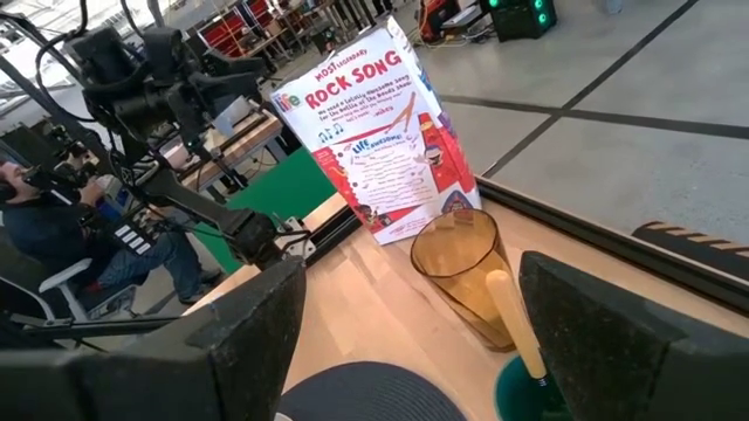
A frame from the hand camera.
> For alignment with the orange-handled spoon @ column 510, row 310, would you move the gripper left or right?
right
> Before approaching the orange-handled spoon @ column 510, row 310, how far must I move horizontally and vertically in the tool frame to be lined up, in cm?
Right: 9.7 centimeters / down: 12.3 centimeters.
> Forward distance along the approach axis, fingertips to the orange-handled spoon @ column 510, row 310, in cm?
Roughly 15.3 centimeters.
